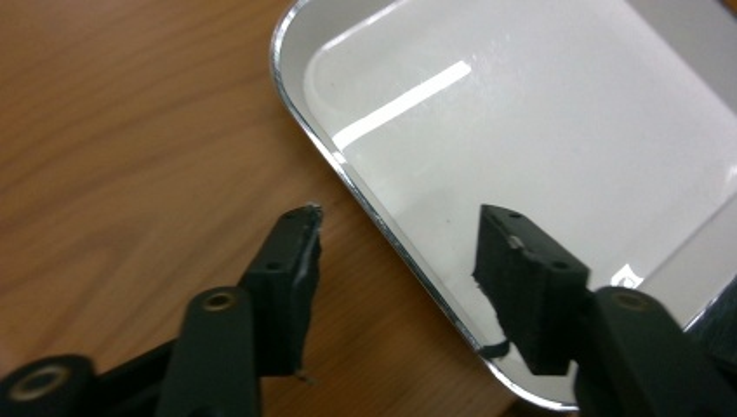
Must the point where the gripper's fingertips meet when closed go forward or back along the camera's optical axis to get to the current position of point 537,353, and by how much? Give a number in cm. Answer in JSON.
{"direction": "back", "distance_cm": 3.4}

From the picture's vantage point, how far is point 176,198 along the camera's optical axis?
192 millimetres

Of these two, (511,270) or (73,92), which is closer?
(511,270)

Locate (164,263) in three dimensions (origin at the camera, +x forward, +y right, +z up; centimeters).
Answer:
(18.3, -10.0, -2.7)

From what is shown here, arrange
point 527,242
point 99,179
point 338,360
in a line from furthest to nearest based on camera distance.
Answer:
point 99,179 > point 338,360 > point 527,242

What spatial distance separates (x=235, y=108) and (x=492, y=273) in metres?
0.160

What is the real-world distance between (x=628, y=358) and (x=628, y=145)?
17.7 cm

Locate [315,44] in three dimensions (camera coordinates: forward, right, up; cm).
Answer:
(20.5, -2.9, 9.0)

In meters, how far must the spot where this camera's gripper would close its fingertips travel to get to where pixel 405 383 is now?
0.084

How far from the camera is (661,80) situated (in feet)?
0.663

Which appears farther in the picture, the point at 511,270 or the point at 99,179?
the point at 99,179

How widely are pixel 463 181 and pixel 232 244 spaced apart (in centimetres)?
11.6

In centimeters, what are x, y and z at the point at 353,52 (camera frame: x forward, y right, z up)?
(20.6, -0.8, 8.5)

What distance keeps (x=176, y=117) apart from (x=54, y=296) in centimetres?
10.9

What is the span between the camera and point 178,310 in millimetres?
177

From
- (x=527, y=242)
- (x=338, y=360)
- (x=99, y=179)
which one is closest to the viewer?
(x=527, y=242)

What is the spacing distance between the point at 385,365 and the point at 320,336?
0.104ft

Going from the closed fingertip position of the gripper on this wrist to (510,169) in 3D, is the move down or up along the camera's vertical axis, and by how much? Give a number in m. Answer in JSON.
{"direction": "up", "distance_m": 0.027}

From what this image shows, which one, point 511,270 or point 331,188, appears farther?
point 331,188

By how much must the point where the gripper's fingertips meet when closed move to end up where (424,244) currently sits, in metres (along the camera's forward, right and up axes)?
(0.066, 0.017, -0.009)

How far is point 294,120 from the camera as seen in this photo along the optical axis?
190mm

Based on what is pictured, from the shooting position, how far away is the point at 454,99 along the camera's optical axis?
196 millimetres

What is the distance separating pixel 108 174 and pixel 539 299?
0.216 m

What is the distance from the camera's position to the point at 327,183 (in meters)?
0.186

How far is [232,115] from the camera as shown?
7.84 inches

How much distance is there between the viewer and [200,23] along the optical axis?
21.7cm

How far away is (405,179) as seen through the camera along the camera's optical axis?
0.612 ft
